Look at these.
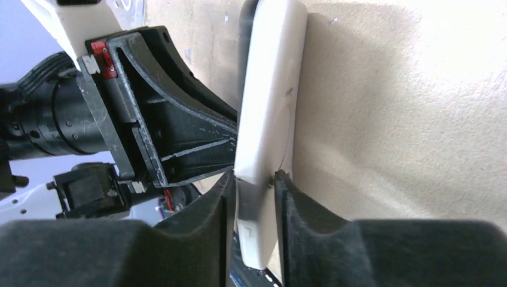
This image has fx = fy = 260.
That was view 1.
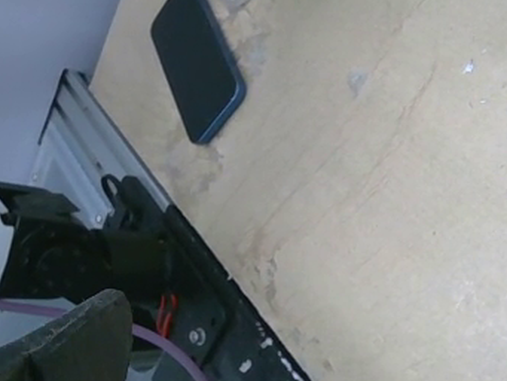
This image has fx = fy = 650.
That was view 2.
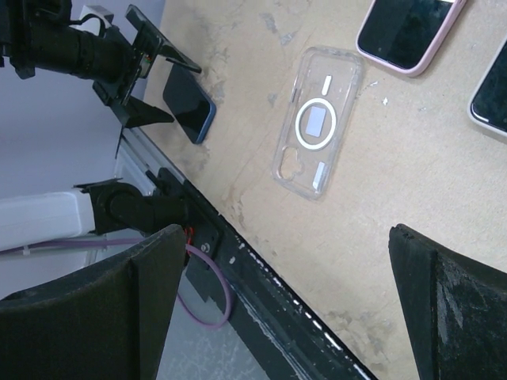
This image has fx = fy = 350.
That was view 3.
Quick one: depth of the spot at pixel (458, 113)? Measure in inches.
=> 10.1 inches
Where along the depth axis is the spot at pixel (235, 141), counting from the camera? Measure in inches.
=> 18.6 inches
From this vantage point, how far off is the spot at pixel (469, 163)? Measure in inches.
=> 9.9 inches
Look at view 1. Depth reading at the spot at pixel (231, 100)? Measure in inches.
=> 9.6 inches
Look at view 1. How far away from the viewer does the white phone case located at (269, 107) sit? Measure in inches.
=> 4.8 inches
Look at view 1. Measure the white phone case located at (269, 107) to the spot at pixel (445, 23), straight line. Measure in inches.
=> 3.2 inches
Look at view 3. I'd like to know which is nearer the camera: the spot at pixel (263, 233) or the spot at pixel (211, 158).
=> the spot at pixel (263, 233)
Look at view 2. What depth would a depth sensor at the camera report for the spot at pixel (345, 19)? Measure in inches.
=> 17.2 inches
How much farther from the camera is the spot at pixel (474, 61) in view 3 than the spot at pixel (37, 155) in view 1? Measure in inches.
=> 2.7 inches
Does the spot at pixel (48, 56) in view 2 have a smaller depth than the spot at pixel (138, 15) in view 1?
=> no
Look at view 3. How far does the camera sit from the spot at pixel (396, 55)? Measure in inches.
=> 11.2 inches
